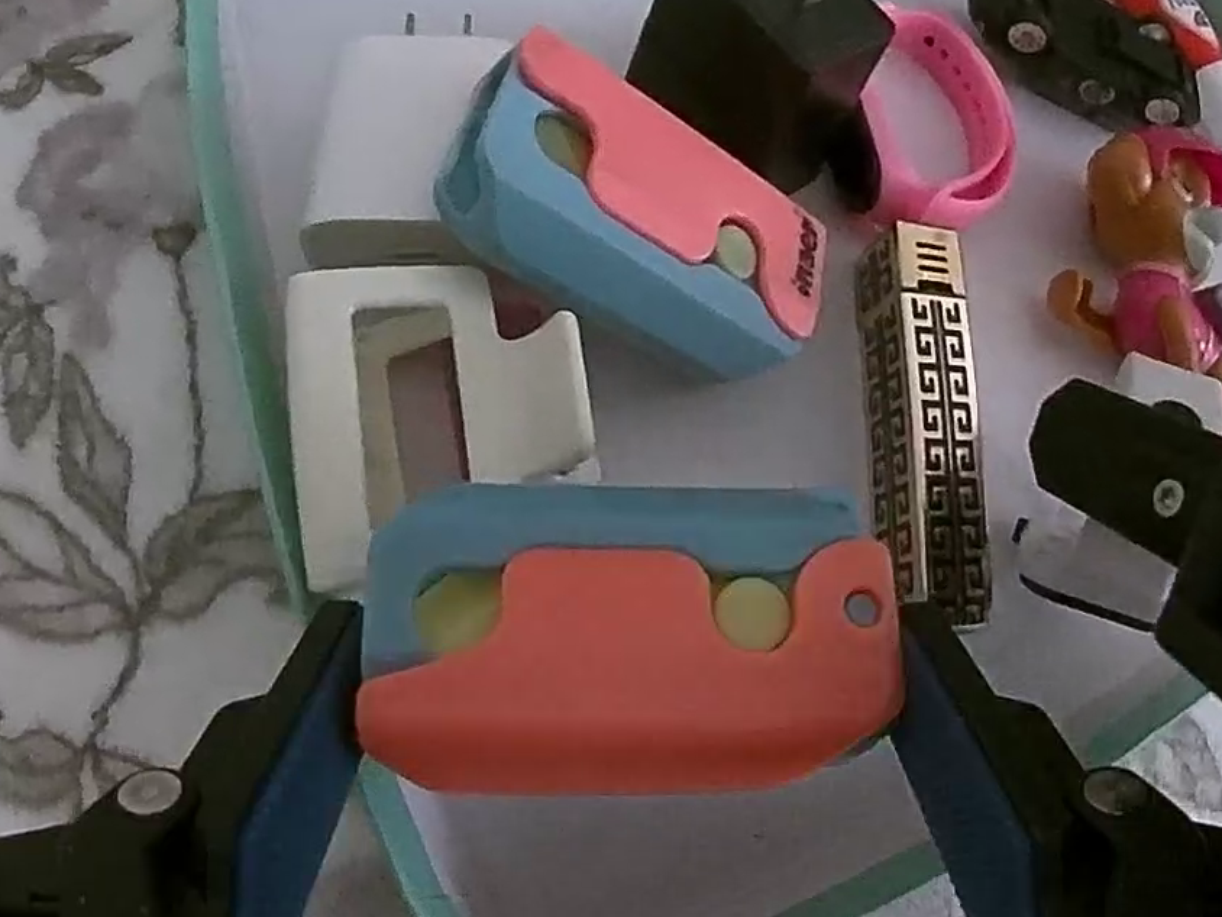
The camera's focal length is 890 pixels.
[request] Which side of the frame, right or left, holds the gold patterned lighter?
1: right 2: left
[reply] 1
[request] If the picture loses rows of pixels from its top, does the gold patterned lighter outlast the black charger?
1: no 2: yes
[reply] 2
